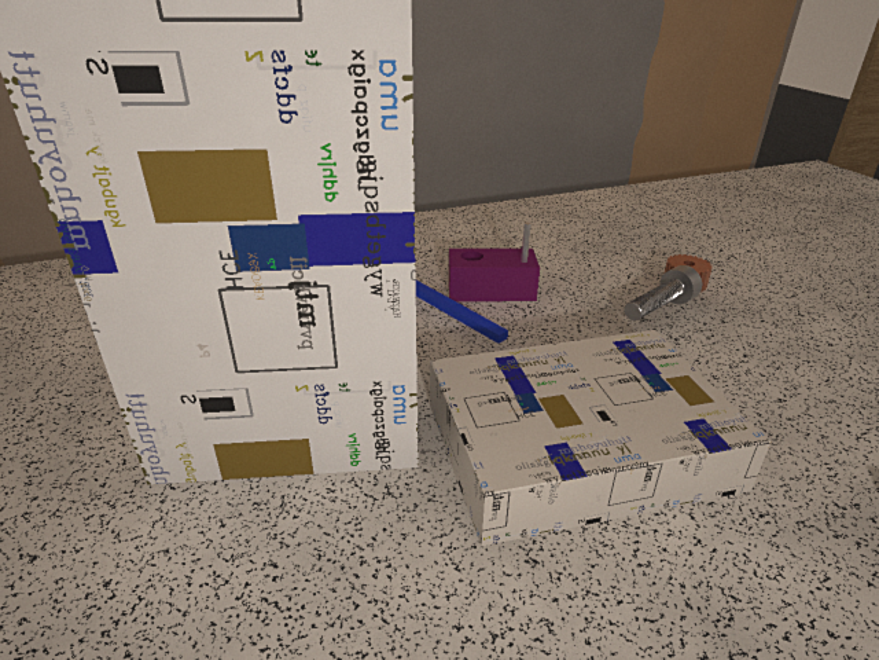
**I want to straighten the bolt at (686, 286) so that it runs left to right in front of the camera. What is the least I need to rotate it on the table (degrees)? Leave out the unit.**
41

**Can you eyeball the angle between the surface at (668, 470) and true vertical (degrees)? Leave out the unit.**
0

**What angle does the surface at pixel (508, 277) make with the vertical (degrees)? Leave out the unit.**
0

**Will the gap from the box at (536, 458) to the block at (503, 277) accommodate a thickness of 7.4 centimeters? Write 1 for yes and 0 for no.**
1

